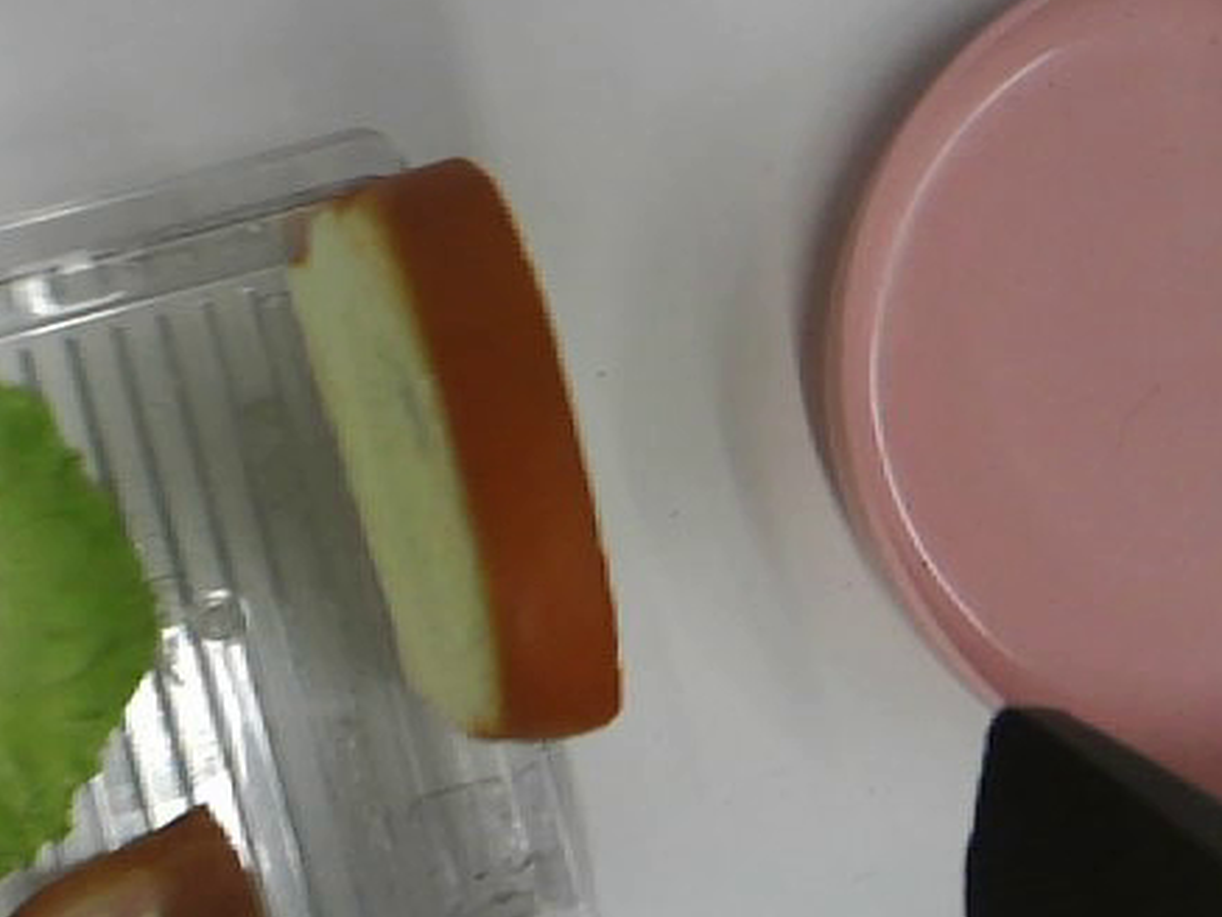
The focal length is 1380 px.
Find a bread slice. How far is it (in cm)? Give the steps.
Pixel: (418, 303)
Endpoints: (382, 179), (546, 736)
Apparent size = √((546 − 382)² + (736 − 179)²) = 581 px
Actual size ≈ 9.5 cm
Depth = focal length × actual size / apparent size = 1380 × 9.5 / 581 = 22.6 cm
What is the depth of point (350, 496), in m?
0.333
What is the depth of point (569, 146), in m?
0.344
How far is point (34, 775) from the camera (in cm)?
30.7
